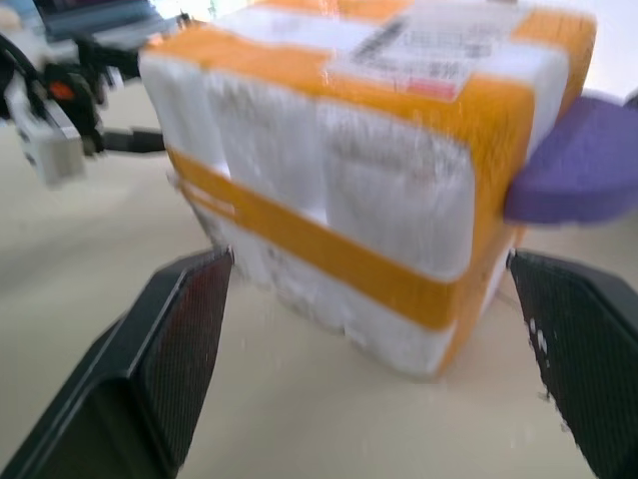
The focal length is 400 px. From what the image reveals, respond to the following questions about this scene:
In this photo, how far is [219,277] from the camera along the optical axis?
3.62 inches

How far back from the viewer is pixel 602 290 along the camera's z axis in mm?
71

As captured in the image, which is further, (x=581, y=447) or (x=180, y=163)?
(x=180, y=163)

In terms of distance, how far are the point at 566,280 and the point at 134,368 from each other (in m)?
0.080

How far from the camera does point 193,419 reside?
0.247ft

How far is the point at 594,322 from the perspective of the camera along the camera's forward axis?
0.227 ft

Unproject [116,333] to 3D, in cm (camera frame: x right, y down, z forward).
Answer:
(-3.2, 1.5, 6.1)

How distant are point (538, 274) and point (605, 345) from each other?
24 millimetres

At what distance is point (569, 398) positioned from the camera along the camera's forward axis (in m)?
0.076

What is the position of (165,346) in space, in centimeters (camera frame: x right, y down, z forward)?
(-2.5, 1.7, 6.4)

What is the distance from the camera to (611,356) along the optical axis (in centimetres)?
6.5

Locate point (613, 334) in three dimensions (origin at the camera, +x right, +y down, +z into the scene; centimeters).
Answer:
(4.8, 1.6, 6.5)

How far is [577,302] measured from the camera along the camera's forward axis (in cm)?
7.4

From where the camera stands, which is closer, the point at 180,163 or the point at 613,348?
the point at 613,348

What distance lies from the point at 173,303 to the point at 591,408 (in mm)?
76

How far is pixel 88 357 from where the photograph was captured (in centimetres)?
6.0

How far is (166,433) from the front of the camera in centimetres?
6.4
